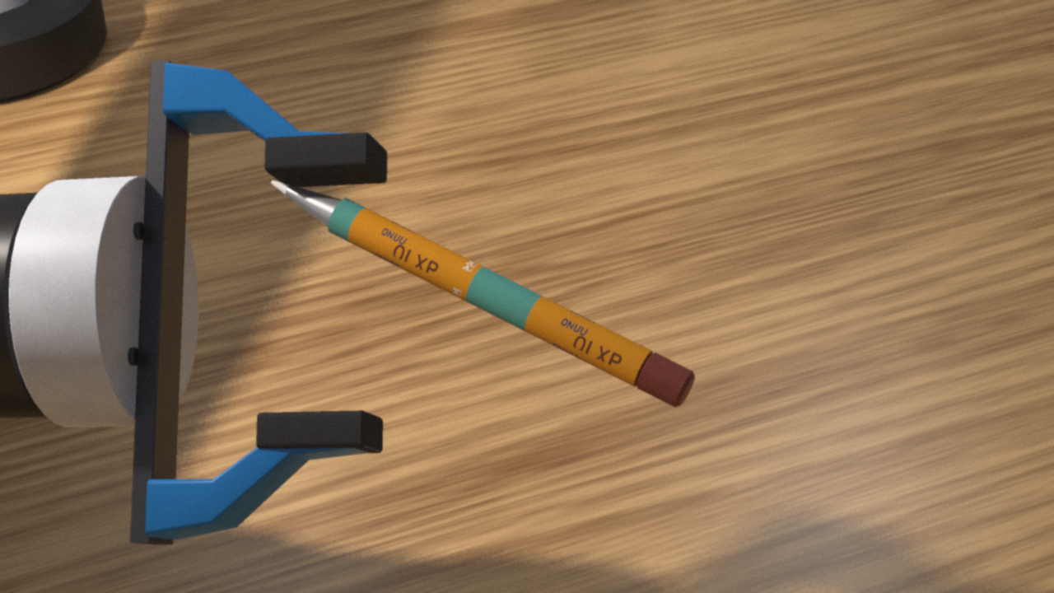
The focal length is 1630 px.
**Question:** How far away from the viewer does the pen at pixel (498, 296) sit?
**Answer:** ~0.423 meters

**Question:** How far away from the viewer does the surface at (104, 542) sit?
**Answer:** ~0.546 meters

**Question:** How far away from the viewer does the surface at (750, 304) sit?
**Answer:** ~0.646 meters

**Question:** How far away from the viewer does the surface at (1014, 563) sit?
**Answer:** ~0.533 meters

**Question:** How far away from the viewer does the surface at (743, 21) sit?
**Answer:** ~0.837 meters

**Question:** How far away from the viewer does the surface at (281, 386) sit?
**Answer:** ~0.609 meters

**Question:** How far away from the viewer does the surface at (469, 53) sit?
**Answer:** ~0.814 meters

**Question:** What's the spatial distance between the surface at (469, 53) and the surface at (743, 21)?
**Answer:** ~0.143 meters

